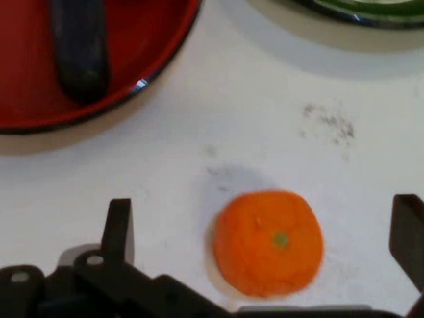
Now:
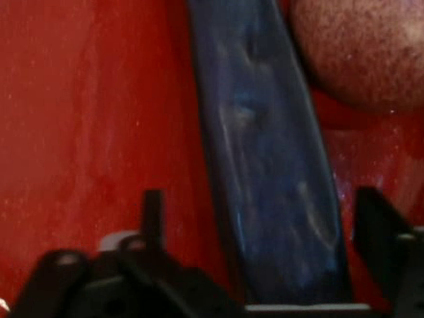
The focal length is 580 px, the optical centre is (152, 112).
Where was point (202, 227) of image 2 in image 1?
[45, 48]
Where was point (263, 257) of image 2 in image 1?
[61, 36]
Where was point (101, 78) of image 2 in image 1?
out of view
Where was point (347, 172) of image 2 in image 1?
[125, 23]
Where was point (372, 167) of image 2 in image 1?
[138, 21]
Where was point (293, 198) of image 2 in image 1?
[79, 10]
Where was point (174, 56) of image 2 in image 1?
out of view
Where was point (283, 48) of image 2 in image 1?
out of view
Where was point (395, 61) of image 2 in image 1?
out of view
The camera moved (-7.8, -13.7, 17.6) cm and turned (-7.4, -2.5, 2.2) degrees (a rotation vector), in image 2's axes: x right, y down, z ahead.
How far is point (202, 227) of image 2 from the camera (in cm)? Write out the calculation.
Same point in image 1: (45, 48)
Lens distortion: small
Corrected for the turn = (45, 48) rotated by (7.4, 2.5, -2.2) degrees = (65, -25)
Shift in y = -25 − 227 = -252 px
Pixels from centre = -25 − 112 = -137 px
Depth = (focal length × move down − pixels from centre × move ahead) ÷ shift = (580 × (-13.7) − (-137) × 17.6) ÷ (-252) = (-7946 − (-2411.2)) ÷ (-252) = -5534.8 ÷ (-252) = 22.0 cm
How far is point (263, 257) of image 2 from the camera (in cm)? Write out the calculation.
Same point in image 1: (61, 36)
Lens distortion: small
Corrected for the turn = (61, 36) rotated by (7.4, 2.5, -2.2) degrees = (80, -38)
Shift in y = -38 − 257 = -295 px
Pixels from centre = -38 − 112 = -150 px
Depth = (focal length × move down − pixels from centre × move ahead) ÷ shift = (580 × (-13.7) − (-150) × 17.6) ÷ (-295) = (-7946 − (-2640)) ÷ (-295) = -5306 ÷ (-295) = 18.0 cm
